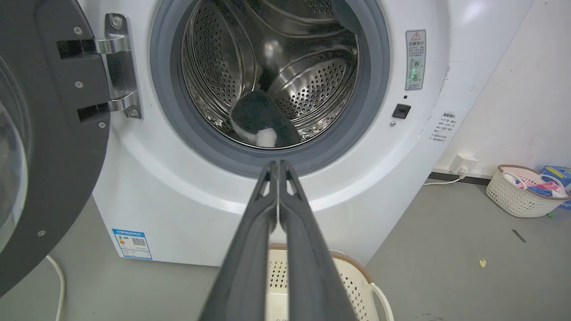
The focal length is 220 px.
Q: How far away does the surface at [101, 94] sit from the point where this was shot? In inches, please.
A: 10.4
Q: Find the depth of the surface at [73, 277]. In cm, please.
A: 47.7
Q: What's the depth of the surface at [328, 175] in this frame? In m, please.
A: 0.404
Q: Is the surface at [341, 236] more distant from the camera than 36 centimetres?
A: Yes.
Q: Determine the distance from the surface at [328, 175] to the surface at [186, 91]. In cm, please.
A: 30.1
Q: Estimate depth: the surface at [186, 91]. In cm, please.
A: 39.1
